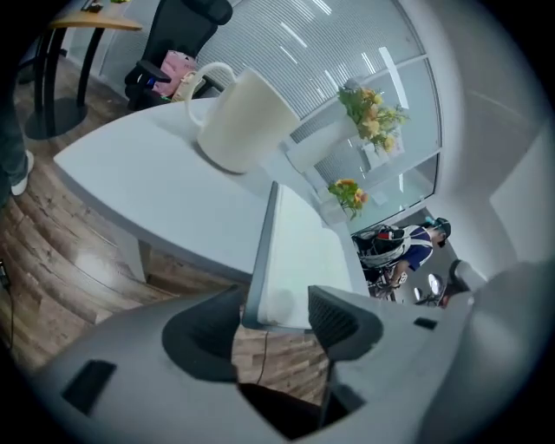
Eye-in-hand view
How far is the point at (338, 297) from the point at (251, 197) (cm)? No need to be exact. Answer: ~13 cm
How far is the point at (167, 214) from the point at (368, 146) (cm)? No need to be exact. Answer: ~155 cm
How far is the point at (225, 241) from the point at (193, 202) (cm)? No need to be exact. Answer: ~4 cm
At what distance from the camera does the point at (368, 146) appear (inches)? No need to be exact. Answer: ~40 in
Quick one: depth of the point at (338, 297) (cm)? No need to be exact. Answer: ~6 cm
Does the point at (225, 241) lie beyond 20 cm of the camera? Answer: nope
